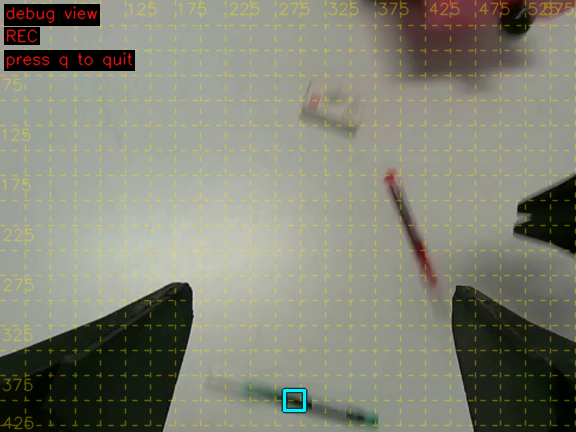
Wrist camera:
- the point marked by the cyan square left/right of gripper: left
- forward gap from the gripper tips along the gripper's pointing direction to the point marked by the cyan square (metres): 0.057
